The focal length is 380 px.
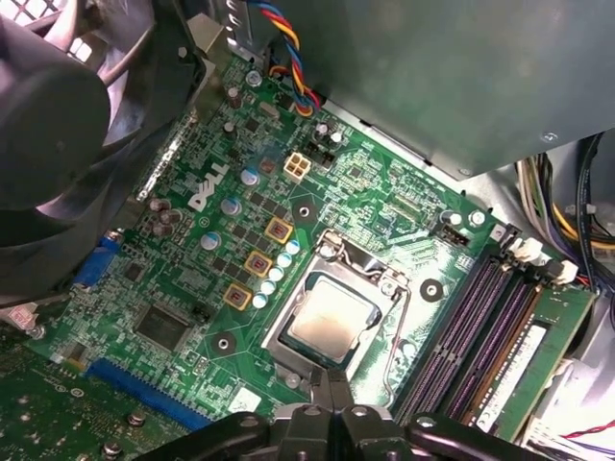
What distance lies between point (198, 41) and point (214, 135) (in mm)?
43

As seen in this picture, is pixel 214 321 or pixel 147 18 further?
pixel 214 321

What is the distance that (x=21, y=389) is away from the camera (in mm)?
137

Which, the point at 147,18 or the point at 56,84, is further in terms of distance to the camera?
the point at 147,18

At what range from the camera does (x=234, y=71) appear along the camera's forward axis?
0.622ft

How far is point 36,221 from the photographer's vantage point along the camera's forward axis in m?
0.11

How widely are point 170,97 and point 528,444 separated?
209mm

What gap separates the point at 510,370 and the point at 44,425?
0.19m

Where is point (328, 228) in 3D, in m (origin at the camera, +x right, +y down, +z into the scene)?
(0.010, -0.004, 0.191)

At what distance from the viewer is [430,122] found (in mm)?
165

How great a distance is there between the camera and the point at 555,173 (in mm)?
209

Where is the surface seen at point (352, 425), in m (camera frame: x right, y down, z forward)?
(0.012, 0.050, 0.100)

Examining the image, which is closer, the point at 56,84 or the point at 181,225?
the point at 56,84

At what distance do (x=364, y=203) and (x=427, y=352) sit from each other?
82 mm

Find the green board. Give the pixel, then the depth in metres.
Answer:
(384, 216), 0.193 metres

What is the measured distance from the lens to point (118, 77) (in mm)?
112

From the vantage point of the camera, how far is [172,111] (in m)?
0.13

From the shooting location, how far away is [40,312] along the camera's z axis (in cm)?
16.2
